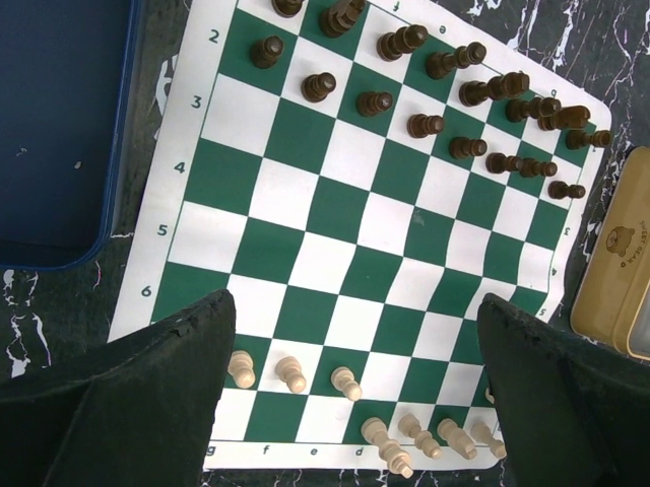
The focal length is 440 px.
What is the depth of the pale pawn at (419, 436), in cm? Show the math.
Actual size ≈ 4.2 cm
Opposite edges: (401, 418), (439, 456)
Apparent size = √((439 − 401)² + (456 − 418)²) = 54 px
Distance from the camera = focal length × actual size ÷ apparent size = 440 × 4.2 ÷ 54 = 34.2 cm
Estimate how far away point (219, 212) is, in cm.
25.7
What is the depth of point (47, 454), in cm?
6.0
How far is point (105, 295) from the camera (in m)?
0.24
